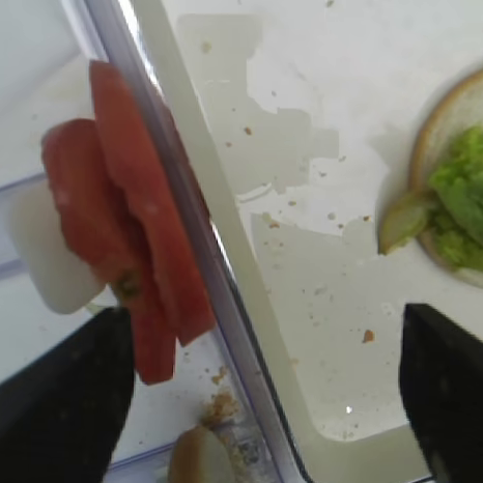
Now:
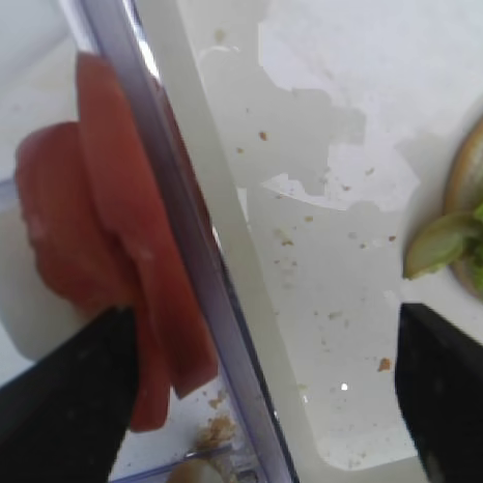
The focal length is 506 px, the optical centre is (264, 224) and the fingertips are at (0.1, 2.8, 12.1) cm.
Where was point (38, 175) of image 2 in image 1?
[61, 155]
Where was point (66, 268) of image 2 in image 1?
[85, 230]
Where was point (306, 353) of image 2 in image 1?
[297, 329]
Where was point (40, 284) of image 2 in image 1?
[63, 246]
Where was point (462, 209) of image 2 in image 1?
[423, 186]
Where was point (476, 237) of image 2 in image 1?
[436, 209]
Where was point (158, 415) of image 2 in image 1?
[165, 367]
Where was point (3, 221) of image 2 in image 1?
[32, 194]
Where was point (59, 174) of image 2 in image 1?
[78, 153]
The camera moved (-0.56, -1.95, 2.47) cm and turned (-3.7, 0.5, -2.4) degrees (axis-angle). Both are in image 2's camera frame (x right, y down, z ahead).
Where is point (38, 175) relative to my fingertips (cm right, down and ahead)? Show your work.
In image 1: (61, 155)
Lens distortion: small
With the camera's turn undone = (61, 155) rotated by (3.7, -0.5, 2.4) degrees = (57, 112)
Parallax in y = 112 - 175 = -63 px
Pixels from centre = 112 - 224 = -112 px
Depth = (focal length · move down - pixels from centre · move ahead) / parallax = (506 · (-1.95) - (-112) · 2.47) / (-63) = (-986.7 - (-276.64)) / (-63) = -710.06 / (-63) = 11.3 cm
Right of the camera = (x - centre x) · depth / focal length = (38 - 264) · 11.3 / 506 = -5.0 cm
Down from the camera = (y - centre y) · depth / focal length = (175 - 224) · 11.3 / 506 = -1.1 cm
Offset = (right, down, depth) - fingertips = (-5.0, -1.1, 11.3) - (0.1, 2.8, 12.1) = (-5.1, -3.9, -0.8) cm
Between the fingers? no
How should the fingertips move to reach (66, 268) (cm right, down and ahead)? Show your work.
In image 1: (85, 230)
Lens distortion: small
With the camera's turn undone = (85, 230) rotated by (3.7, -0.5, 2.4) degrees = (80, 190)
Parallax in y = 190 - 268 = -78 px
Pixels from centre = 190 - 224 = -34 px
Depth = (focal length · move down - pixels from centre · move ahead) / parallax = (506 · (-1.95) - (-34) · 2.47) / (-78) = (-986.7 - (-83.98)) / (-78) = -902.72 / (-78) = 11.6 cm
Right of the camera = (x - centre x) · depth / focal length = (66 - 264) · 11.6 / 506 = -4.5 cm
Down from the camera = (y - centre y) · depth / focal length = (268 - 224) · 11.6 / 506 = 1.0 cm
Offset = (right, down, depth) - fingertips = (-4.5, 1.0, 11.6) - (0.1, 2.8, 12.1) = (-4.6, -1.8, -0.5) cm
Between the fingers? no
